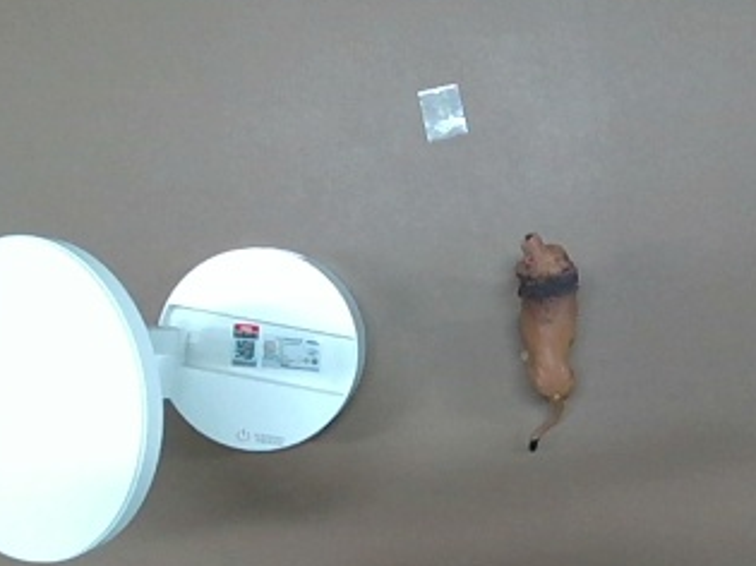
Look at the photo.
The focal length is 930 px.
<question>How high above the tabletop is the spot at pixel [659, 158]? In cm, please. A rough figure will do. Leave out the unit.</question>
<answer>0</answer>
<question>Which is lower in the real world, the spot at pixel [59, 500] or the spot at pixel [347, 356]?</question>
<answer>spot at pixel [347, 356]</answer>
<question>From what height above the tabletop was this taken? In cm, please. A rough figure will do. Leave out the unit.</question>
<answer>57</answer>
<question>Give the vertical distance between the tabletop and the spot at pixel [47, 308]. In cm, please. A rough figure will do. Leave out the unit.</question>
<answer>25</answer>
